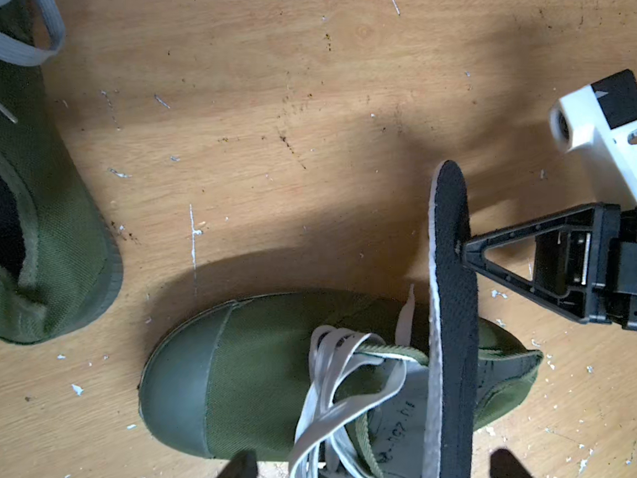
Find the distance between pixel (243, 283) and the camera.
It's 26.6 centimetres away.
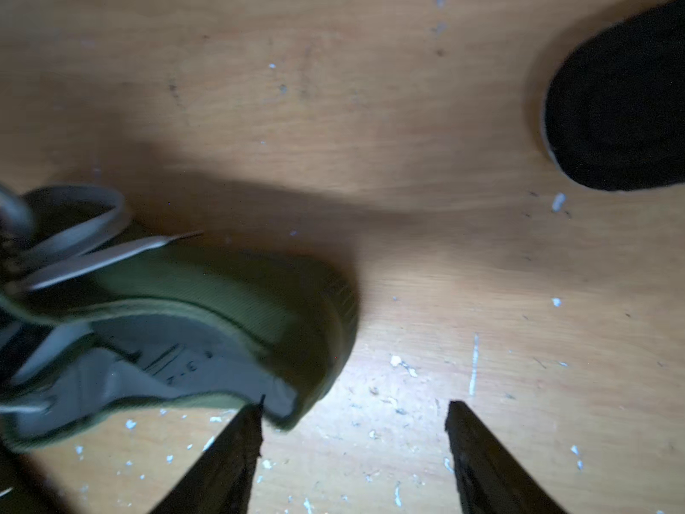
Find the distance between pixel (373, 159) and the camera.
It's 15.4 centimetres away.
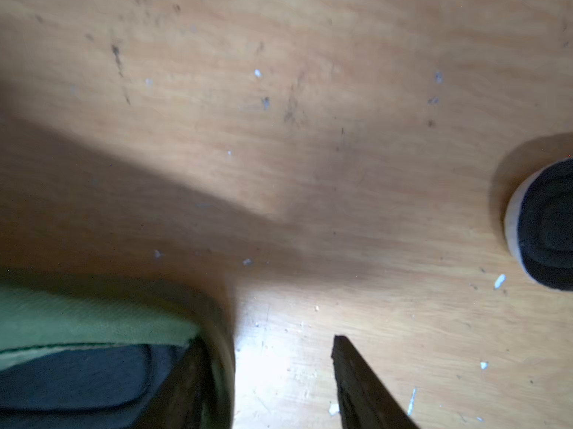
Find the distance between pixel (414, 256) and the camera.
It's 13.8 centimetres away.
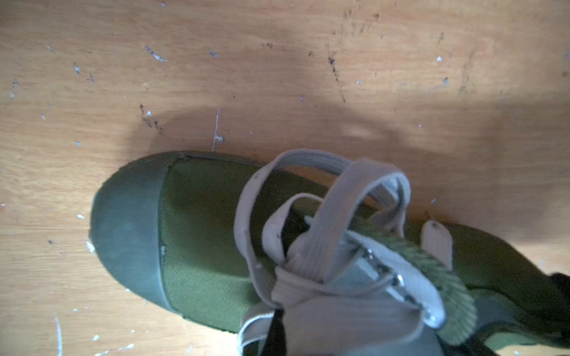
Find the distance between pixel (121, 44) and the camera.
It's 11.1 centimetres away.
